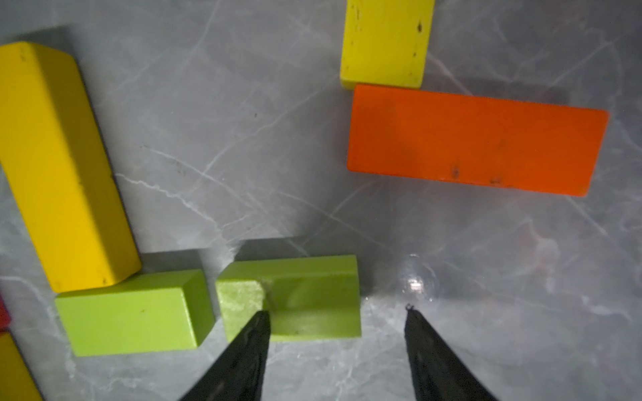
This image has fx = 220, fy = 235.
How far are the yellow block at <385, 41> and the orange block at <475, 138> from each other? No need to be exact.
45 millimeters.
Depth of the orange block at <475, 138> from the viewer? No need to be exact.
81 millimeters.
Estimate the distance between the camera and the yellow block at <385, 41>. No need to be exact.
79 millimeters.
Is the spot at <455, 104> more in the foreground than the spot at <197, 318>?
Yes.
